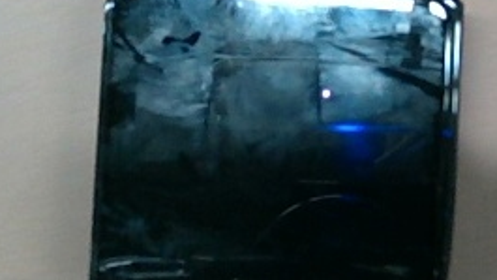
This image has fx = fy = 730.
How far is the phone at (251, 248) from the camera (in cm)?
14.2
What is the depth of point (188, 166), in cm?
14.1
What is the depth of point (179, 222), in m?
0.140
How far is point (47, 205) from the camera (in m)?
0.161
